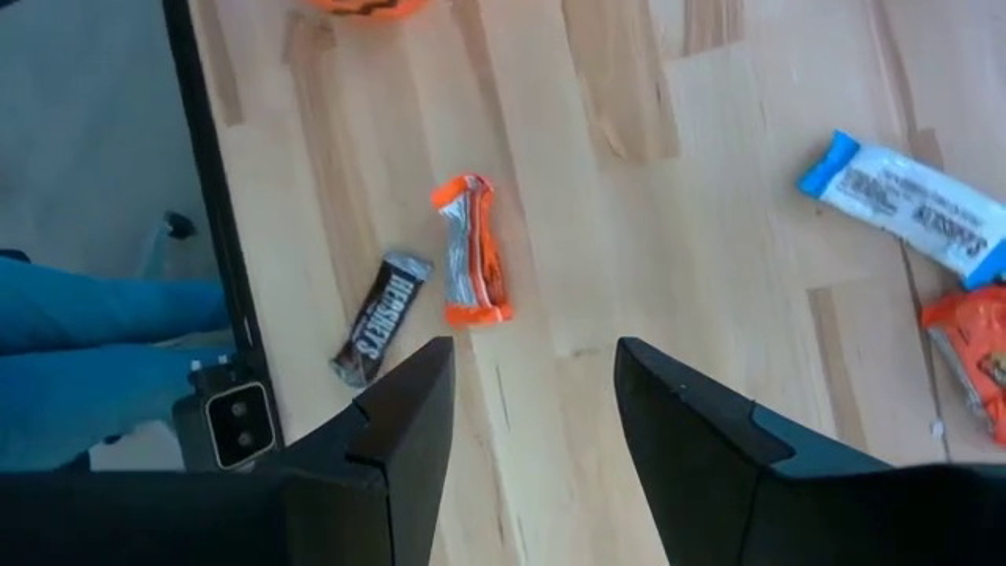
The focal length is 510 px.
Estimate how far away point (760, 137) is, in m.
0.253
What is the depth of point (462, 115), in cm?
29.0
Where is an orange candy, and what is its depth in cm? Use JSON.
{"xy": [473, 272], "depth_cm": 27.3}
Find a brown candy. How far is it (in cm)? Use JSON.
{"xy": [381, 319], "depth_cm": 29.7}
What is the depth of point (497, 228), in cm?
28.8
